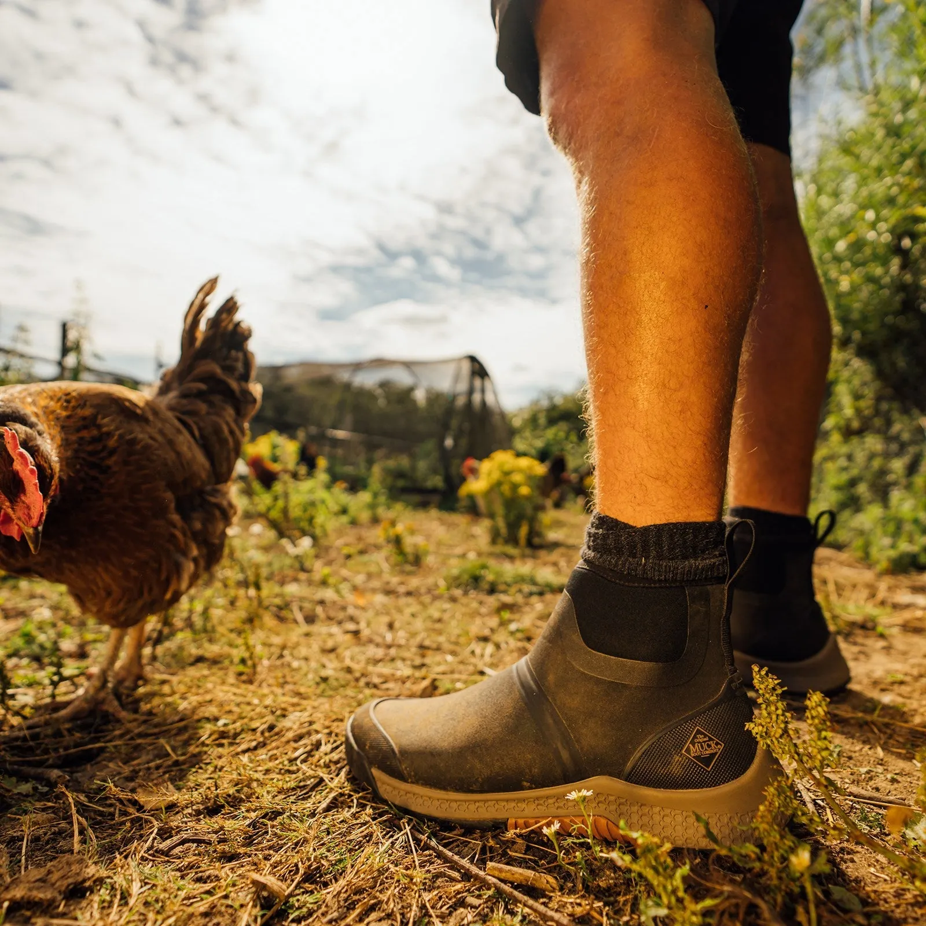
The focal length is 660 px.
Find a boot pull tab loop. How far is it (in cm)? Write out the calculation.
Pixel: (731, 547)
Opposite edges: (728, 588), (743, 518)
Size in pixels = √((743 - 728)² + (588 - 518)²) = 72 px
Physical size ≈ 5.5 cm
Depth = focal length × physical size / size in pixels = 660 × 5.5 / 72 = 50.4 cm
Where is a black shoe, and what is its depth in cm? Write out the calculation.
Pixel: (580, 734)
Opposite edges: (350, 756), (750, 715)
Size in pixels = √((750 - 350)² + (756 - 715)²) = 402 px
Physical size ≈ 29.5 cm
Depth = focal length × physical size / size in pixels = 660 × 29.5 / 402 = 48.4 cm
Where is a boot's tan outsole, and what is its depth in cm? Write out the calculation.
Pixel: (603, 805)
Opposite edges: (381, 796), (759, 805)
Size in pixels = √((759 - 381)² + (805 - 796)²) = 378 px
Physical size ≈ 26.6 cm
Depth = focal length × physical size / size in pixels = 660 × 26.6 / 378 = 46.4 cm
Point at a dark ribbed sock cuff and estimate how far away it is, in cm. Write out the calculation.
Pixel: (657, 549)
Opposite edges: (585, 544), (726, 555)
Size in pixels = √((726 - 585)² + (555 - 544)²) = 141 px
Physical size ≈ 10.2 cm
Depth = focal length × physical size / size in pixels = 660 × 10.2 / 141 = 47.7 cm
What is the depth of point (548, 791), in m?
0.484
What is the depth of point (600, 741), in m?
0.477
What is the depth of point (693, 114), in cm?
48.0
